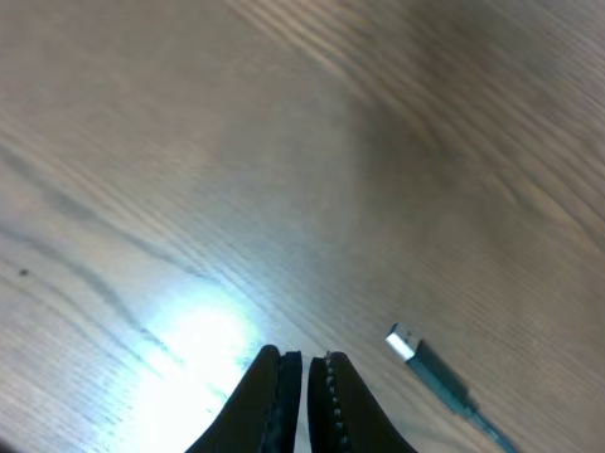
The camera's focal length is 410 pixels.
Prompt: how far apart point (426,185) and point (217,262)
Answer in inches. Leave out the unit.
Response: 6.8

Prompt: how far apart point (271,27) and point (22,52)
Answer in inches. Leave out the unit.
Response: 7.7

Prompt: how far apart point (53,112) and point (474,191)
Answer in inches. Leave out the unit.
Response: 13.2

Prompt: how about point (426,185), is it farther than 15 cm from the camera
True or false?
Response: true

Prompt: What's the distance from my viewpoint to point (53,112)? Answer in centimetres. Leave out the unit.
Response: 31.8

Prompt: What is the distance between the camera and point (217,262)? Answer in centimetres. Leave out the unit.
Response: 31.8

